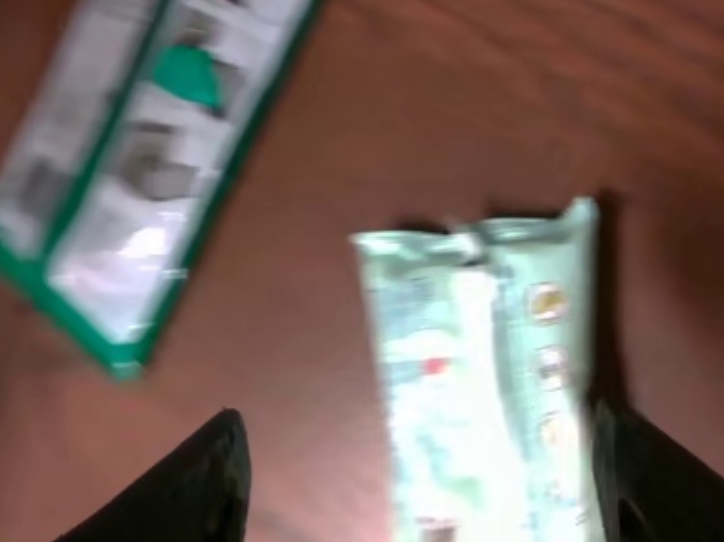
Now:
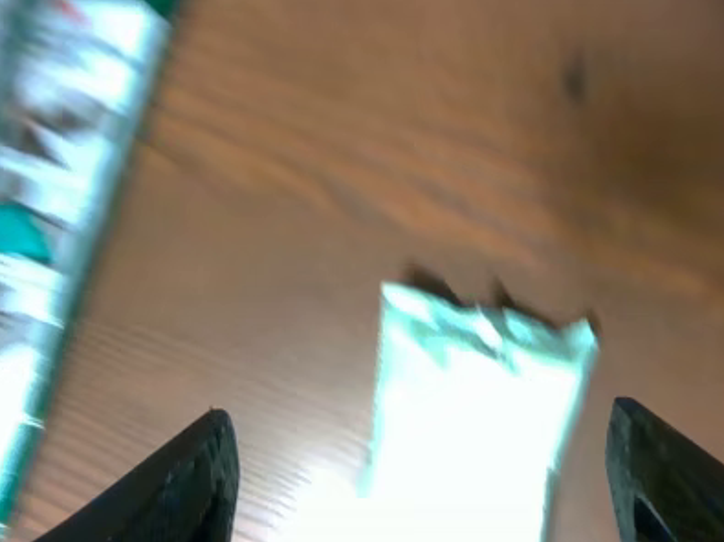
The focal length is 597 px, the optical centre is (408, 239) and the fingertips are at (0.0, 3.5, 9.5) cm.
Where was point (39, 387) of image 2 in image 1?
[188, 240]
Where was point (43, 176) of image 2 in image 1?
[230, 23]
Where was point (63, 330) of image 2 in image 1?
[219, 184]
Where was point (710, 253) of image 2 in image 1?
out of view
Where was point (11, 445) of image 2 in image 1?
[152, 295]
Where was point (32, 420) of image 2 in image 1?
[175, 273]
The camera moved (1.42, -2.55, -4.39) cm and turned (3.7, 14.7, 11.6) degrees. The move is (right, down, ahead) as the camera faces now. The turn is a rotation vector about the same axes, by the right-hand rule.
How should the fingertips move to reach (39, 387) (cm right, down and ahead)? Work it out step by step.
Match in image 1: (188, 240)
Lens distortion: small, but the shift is too small to rely on once the turn is undone
Estimated depth: about 27.2 cm
Right of the camera: about -17.0 cm
Down from the camera: about 6.8 cm
From the fingertips = (right, down, depth) - fingertips = (-17.0, 6.8, 27.2) - (0.0, 3.5, 9.5) = (-17.0, 3.3, 17.7) cm
Between the fingers? no
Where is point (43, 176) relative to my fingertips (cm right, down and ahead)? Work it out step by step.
Match in image 1: (230, 23)
Lens distortion: small
Without the rotation = (230, 23) rotated by (-3.7, -14.7, -11.6) degrees = (9, 101)
Disparity in y = 101 - 176 = -75 px
Pixels from centre = 101 - 239 = -138 px
Depth = (focal length * move down - pixels from centre * move ahead) / disparity = (597 * (-2.55) - (-138) * (-4.39)) / (-75) = (-1522.35 - 605.82) / (-75) = -2128.17 / (-75) = 28.4 cm
Right of the camera: about -17.6 cm
Down from the camera: about -3.0 cm
From the fingertips = (right, down, depth) - fingertips = (-17.6, -3.0, 28.4) - (0.0, 3.5, 9.5) = (-17.6, -6.5, 18.9) cm
Between the fingers? no
